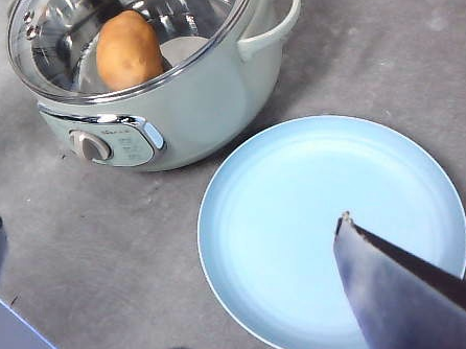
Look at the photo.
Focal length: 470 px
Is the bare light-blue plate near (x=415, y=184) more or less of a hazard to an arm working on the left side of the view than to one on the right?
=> Less
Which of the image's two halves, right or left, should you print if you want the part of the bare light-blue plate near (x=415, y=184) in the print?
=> Right
